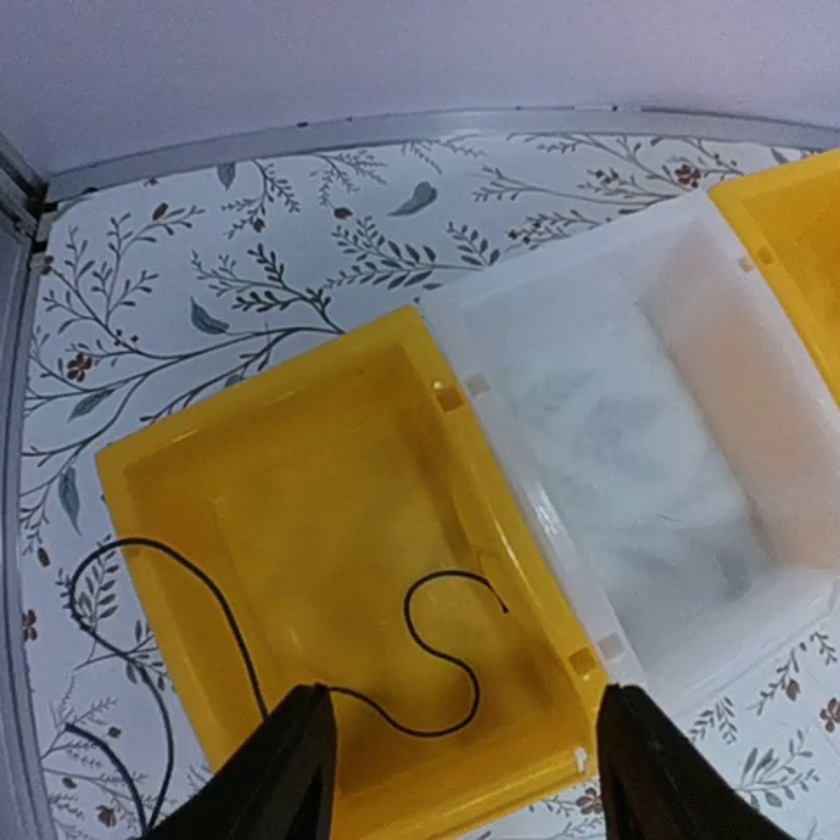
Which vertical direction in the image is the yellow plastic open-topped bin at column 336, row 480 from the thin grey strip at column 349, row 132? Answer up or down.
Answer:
Down.
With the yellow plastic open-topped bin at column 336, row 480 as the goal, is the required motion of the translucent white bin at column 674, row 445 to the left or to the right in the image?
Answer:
Left.
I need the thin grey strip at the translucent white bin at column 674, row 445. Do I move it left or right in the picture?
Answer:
Right.
